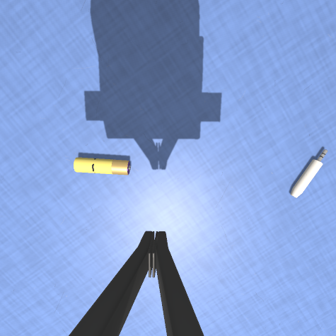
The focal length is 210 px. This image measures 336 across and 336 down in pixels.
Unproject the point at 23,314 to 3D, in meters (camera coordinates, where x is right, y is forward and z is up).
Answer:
(-0.165, 0.236, -0.168)

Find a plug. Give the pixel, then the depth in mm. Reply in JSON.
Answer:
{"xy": [308, 175], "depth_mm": 202}

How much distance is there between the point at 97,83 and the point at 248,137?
0.506ft

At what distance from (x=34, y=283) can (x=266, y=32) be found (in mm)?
350

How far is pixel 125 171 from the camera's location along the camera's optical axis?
196 mm

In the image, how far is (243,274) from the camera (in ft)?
0.752

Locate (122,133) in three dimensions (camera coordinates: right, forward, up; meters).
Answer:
(-0.044, 0.204, 0.033)

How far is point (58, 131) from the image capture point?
0.204 meters

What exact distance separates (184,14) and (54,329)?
0.363 m

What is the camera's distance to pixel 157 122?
0.664ft

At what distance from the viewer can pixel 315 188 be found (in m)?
0.213

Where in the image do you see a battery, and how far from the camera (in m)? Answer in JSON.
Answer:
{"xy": [101, 165], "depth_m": 0.195}

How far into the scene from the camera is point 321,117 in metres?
0.202

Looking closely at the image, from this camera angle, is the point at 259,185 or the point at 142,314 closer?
the point at 259,185

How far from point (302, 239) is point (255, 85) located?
174 mm

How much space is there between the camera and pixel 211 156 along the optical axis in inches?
8.18

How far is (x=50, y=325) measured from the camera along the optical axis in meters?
0.239
